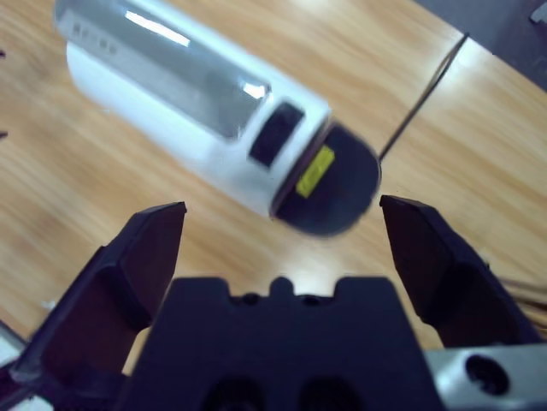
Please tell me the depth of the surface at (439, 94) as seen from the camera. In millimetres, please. Looks like 393 millimetres.
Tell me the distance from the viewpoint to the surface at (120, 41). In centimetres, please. Estimated at 17.0 centimetres.
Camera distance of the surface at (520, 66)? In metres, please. Approximately 1.183 metres.
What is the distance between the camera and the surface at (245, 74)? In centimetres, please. I'd say 17.4 centimetres.
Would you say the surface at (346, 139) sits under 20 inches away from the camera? yes
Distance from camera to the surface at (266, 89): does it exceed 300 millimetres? no
